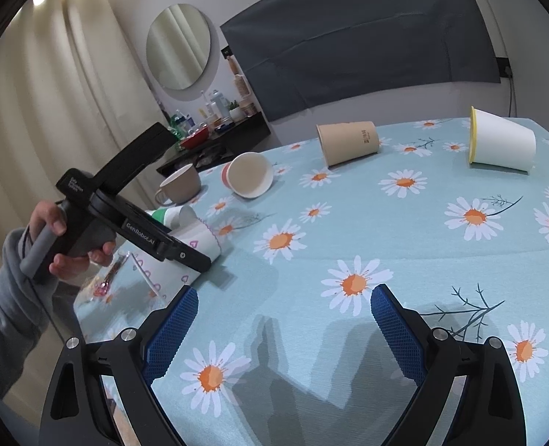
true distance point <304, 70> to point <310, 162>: 715 mm
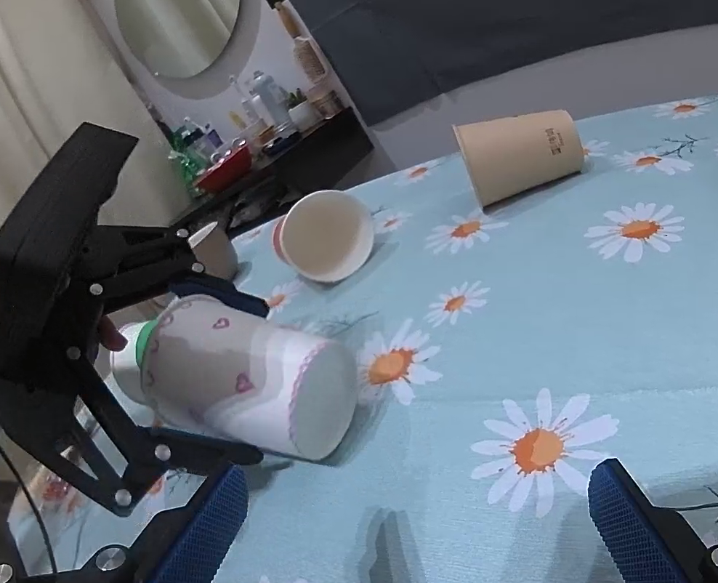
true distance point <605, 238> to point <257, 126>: 1189 mm
